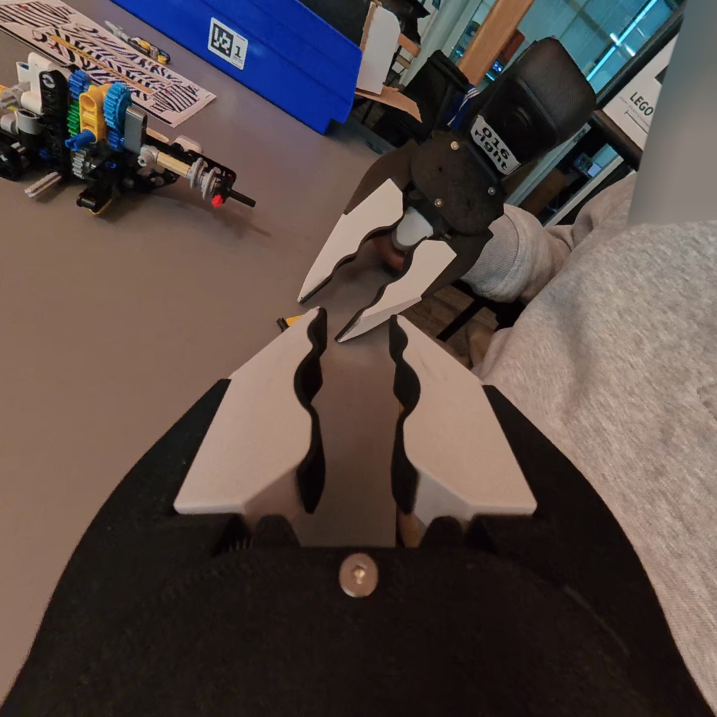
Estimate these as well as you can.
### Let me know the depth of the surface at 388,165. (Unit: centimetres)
~22cm.

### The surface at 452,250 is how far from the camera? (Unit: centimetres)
~23cm.

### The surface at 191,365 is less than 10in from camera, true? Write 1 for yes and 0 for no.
1

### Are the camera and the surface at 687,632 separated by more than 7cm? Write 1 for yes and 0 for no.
1

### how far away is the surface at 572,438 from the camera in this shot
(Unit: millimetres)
~193mm.

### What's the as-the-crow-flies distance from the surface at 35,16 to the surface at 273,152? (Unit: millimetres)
~201mm.

